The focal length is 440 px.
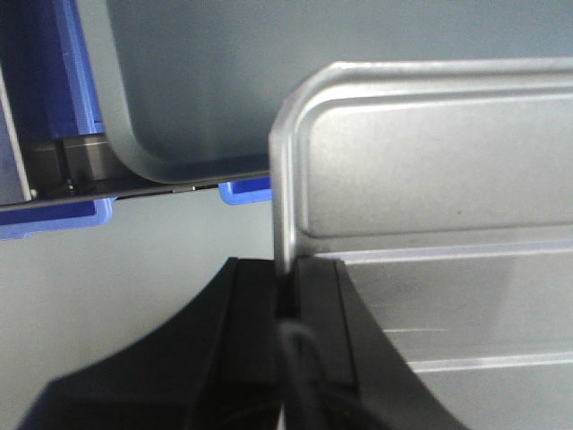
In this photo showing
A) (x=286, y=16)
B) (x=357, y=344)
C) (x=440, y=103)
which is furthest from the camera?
(x=286, y=16)

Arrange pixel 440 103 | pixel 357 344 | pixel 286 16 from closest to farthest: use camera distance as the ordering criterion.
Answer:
pixel 357 344, pixel 440 103, pixel 286 16

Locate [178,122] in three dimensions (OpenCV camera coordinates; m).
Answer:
(-0.053, -0.039, 0.234)

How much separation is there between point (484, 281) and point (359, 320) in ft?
0.233

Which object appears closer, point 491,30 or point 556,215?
point 556,215

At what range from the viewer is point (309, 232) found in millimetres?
127

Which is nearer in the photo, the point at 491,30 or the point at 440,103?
the point at 440,103

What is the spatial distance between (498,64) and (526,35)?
16.4cm

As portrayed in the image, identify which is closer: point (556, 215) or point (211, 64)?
point (556, 215)

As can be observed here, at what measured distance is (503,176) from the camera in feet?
0.415

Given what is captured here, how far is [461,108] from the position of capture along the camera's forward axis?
4.71 inches

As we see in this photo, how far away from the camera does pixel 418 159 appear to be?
0.123m

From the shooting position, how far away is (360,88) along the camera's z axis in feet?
0.372

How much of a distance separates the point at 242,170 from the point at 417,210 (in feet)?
0.419

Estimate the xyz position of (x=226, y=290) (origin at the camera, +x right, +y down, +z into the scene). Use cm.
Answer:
(-1.1, 2.0, 9.4)

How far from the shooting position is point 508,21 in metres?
0.242

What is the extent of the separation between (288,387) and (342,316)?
0.069ft

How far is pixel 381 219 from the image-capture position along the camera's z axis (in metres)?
0.129

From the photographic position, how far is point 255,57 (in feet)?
0.771

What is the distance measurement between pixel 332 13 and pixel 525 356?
0.180m

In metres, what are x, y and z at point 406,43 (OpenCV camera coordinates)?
(0.070, -0.083, 0.241)

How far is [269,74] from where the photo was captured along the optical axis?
0.781ft

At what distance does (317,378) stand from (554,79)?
0.341ft
